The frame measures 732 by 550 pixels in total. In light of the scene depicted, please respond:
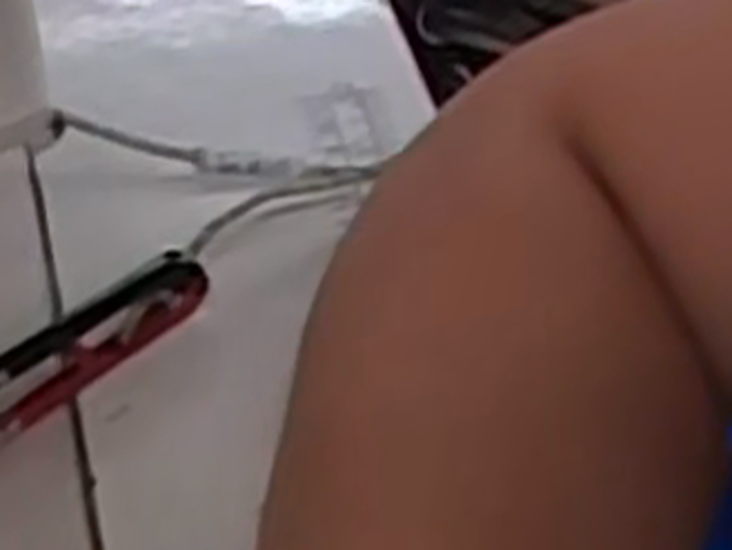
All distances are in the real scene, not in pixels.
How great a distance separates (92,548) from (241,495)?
3.5 centimetres

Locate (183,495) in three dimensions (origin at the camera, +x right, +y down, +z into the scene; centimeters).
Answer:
(-4.1, 4.9, 39.1)

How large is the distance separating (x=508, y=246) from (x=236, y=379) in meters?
0.099

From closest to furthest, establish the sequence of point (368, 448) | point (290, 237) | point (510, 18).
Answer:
1. point (368, 448)
2. point (290, 237)
3. point (510, 18)

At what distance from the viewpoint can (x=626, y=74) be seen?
37.0 centimetres

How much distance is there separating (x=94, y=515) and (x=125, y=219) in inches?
4.63

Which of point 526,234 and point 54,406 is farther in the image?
point 54,406

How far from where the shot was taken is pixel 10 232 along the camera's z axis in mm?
454

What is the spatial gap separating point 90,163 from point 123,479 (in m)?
0.112

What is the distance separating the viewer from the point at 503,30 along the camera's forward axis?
2.752 ft

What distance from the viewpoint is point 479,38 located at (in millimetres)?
836

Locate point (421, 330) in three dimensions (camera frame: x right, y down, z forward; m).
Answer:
(0.011, 0.011, 0.339)

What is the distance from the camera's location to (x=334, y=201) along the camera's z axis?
18.19 inches

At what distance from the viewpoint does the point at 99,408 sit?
16.11 inches

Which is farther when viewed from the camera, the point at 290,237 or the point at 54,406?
the point at 290,237

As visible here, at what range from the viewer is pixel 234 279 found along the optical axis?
0.442 m

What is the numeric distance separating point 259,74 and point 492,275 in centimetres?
32.3

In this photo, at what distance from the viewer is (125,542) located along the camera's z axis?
0.386 metres

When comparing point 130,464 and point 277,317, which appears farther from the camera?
point 277,317

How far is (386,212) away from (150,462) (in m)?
0.081

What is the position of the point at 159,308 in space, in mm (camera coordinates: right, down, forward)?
(-50, 8, 423)

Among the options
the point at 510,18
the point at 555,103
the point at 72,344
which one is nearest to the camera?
the point at 555,103

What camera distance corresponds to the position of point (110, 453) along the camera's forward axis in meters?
0.397
